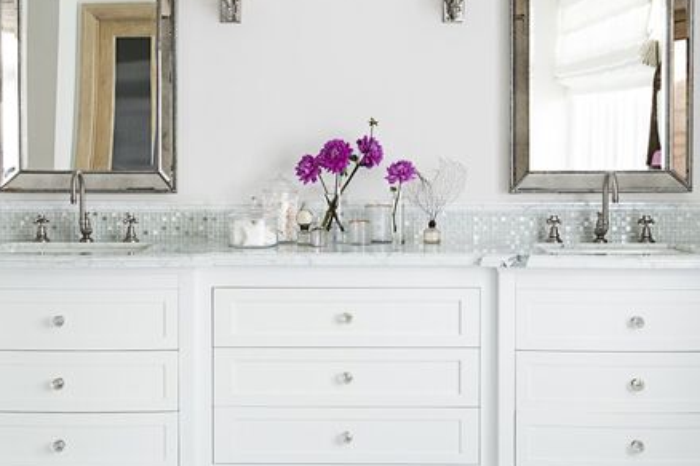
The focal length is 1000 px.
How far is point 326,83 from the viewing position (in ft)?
11.4

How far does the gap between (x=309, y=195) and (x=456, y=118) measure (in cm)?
58

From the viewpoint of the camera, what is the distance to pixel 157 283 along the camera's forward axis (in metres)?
2.98

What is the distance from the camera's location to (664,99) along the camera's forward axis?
3498 millimetres

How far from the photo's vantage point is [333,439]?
3073 millimetres

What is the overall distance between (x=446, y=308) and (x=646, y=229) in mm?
872

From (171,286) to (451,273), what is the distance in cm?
84

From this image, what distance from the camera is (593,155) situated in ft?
11.5

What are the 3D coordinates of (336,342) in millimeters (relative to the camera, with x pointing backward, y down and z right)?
(-3049, 330, -42)

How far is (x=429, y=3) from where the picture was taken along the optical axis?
347cm

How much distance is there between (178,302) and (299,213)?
23.5 inches

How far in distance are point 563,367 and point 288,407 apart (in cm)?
83

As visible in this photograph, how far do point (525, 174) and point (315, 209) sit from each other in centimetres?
73

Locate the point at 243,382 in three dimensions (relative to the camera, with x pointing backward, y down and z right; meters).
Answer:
(-3.05, 0.45, -0.32)

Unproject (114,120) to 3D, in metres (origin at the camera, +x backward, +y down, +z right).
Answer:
(-3.44, -0.39, -0.82)

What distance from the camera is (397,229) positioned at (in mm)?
3449

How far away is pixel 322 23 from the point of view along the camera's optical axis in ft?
11.4

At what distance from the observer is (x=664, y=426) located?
121 inches

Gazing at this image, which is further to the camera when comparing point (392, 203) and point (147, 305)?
point (392, 203)
